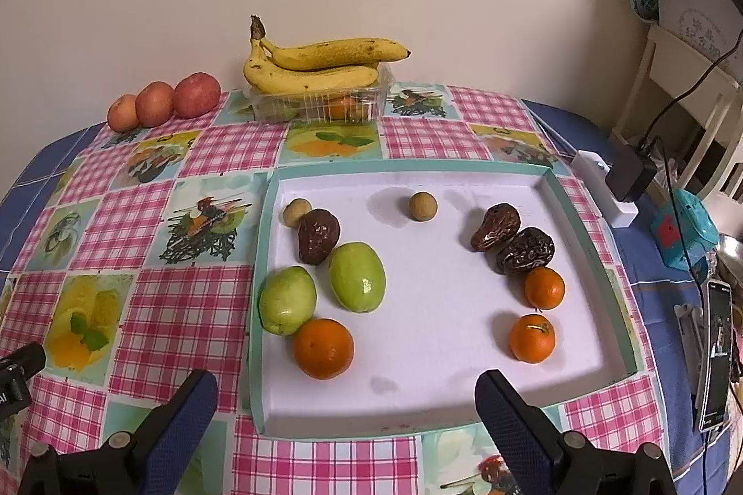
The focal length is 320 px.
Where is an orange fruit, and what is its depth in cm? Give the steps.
Location: (323, 344)
Opposite edges: (323, 319), (323, 379)
Size in the image = 379 - 319 = 60 px
Actual size: about 3.9 cm
Distance from the camera = focal length * actual size / size in the image = 320 * 3.9 / 60 = 20.8 cm
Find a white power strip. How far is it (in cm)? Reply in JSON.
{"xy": [587, 164], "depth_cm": 31.5}
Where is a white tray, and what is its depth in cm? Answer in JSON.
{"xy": [439, 327], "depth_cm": 23.1}
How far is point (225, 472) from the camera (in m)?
0.18
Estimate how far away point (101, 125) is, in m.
0.48
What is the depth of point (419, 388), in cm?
20.9
